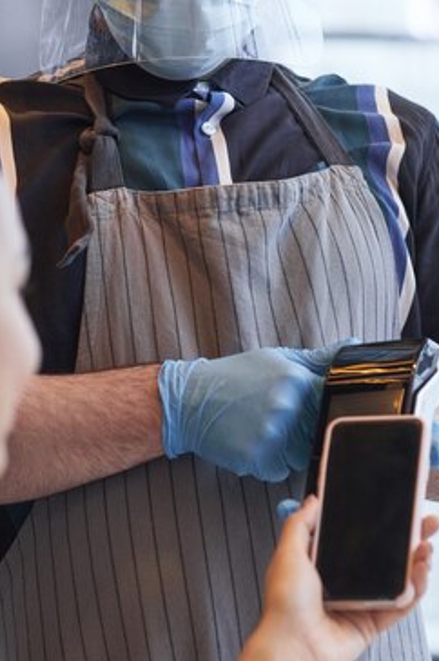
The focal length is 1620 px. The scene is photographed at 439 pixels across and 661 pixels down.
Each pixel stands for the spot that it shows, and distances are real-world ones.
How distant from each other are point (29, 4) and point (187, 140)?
3191mm

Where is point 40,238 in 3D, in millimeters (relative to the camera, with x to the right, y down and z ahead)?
(-170, -87, 1540)

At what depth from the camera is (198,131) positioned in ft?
5.24

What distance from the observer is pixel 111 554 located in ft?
4.85

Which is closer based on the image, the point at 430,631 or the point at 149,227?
the point at 149,227

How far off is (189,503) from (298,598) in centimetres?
30

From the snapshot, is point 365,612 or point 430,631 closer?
point 365,612

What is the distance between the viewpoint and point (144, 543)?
1.47 m

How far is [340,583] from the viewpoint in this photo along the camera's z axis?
1211 mm

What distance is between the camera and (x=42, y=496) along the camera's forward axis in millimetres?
1480

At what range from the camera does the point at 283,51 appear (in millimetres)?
1671

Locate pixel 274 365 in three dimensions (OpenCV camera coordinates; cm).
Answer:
(5, 3, 141)

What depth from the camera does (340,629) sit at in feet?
3.97

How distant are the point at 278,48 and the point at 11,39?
3113 millimetres

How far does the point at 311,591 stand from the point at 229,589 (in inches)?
10.8

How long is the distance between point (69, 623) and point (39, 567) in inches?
2.3

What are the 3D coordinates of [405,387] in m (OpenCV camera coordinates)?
(0.15, 0.05, 1.33)

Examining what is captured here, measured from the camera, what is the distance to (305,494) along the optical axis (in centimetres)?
133

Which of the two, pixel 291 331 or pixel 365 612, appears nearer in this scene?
pixel 365 612

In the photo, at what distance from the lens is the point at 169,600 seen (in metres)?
1.46

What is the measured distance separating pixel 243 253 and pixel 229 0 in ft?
0.87

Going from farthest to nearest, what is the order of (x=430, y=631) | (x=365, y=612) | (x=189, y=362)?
(x=430, y=631)
(x=189, y=362)
(x=365, y=612)

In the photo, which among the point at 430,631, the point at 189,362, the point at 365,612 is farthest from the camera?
the point at 430,631
